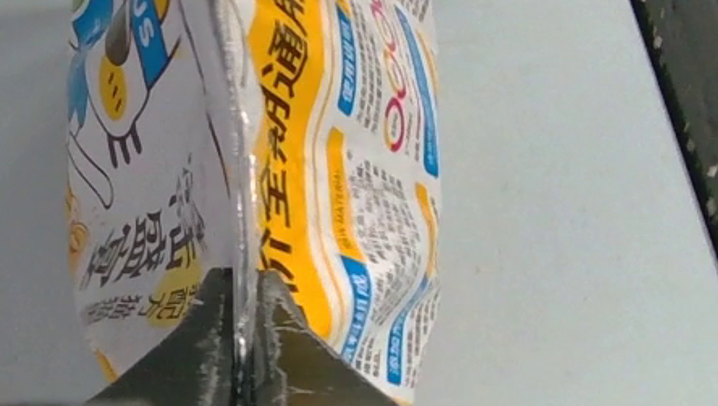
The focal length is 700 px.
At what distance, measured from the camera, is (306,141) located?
182 mm

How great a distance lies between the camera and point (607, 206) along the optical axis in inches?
16.28

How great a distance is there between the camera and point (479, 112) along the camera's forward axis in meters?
0.428

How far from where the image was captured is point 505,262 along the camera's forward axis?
40.1 centimetres

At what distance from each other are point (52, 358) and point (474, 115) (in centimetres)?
28.2

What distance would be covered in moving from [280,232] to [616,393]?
0.919ft

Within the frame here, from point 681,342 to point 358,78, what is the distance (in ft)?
0.891

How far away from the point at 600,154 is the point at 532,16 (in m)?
0.096

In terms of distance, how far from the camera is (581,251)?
405 millimetres

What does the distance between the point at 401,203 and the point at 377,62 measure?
0.151 feet

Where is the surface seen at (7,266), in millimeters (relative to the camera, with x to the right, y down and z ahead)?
(-207, 37, 385)

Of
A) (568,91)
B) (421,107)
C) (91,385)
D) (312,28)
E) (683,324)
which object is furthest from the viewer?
(568,91)

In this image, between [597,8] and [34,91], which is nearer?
[34,91]

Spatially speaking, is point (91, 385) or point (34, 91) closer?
point (91, 385)

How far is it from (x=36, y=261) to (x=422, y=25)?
0.256 metres

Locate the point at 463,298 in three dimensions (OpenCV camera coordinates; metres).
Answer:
(0.055, 0.052, 0.393)

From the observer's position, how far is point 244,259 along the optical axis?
128 millimetres

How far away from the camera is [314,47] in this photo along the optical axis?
18.4 centimetres

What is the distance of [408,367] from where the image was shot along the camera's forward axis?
247 mm

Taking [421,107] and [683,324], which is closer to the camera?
[421,107]

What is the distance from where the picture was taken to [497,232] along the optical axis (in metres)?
0.406

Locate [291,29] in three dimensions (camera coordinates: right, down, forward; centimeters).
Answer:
(-1.7, -4.4, 17.5)

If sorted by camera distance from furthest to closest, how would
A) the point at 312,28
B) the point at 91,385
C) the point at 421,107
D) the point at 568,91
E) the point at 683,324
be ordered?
the point at 568,91 > the point at 683,324 > the point at 91,385 > the point at 421,107 > the point at 312,28
